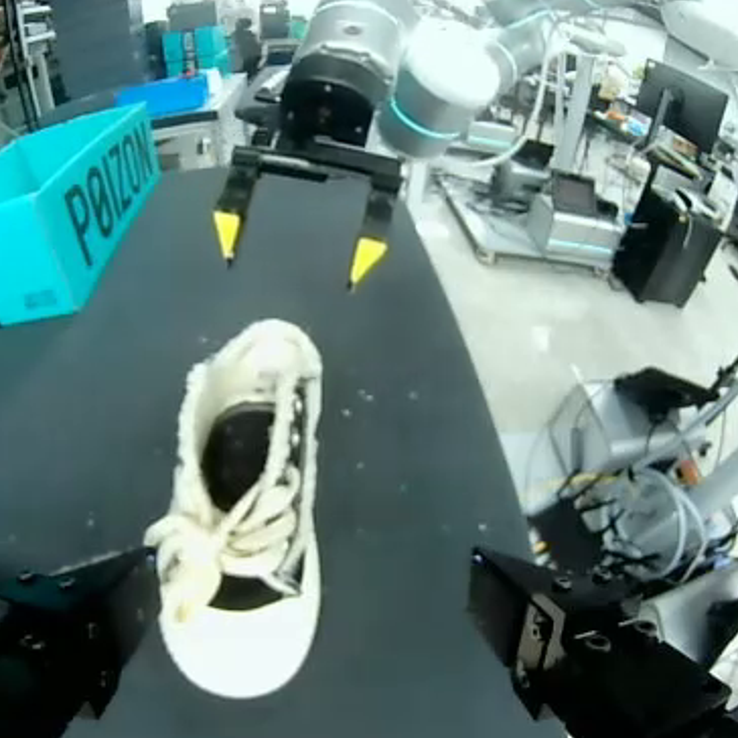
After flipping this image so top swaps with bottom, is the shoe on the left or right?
Left.
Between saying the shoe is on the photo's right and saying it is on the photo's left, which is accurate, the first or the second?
The second.
